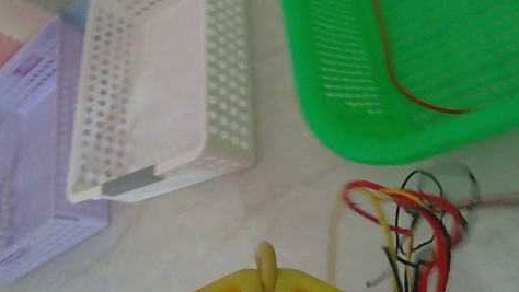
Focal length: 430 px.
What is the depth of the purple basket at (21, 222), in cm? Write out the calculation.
Actual size: about 36.1 cm
Edge pixels: (26, 273), (60, 20)
Size in pixels = sqrt((60 - 26)^2 + (273 - 20)^2) = 255 px
Distance from the camera = focal length * actual size / size in pixels = 430 * 36.1 / 255 = 60.9 cm
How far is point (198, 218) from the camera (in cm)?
45.1
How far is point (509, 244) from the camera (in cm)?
27.8
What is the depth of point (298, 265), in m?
0.36
